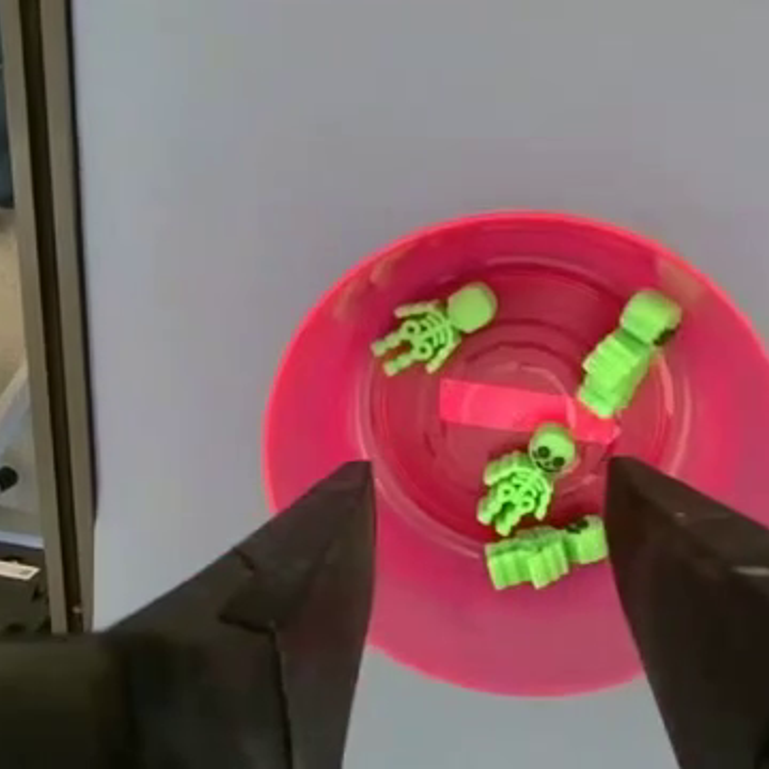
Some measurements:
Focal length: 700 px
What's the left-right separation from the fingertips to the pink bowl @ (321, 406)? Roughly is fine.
4 cm to the left.
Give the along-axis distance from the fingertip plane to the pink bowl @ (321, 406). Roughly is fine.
7 cm.
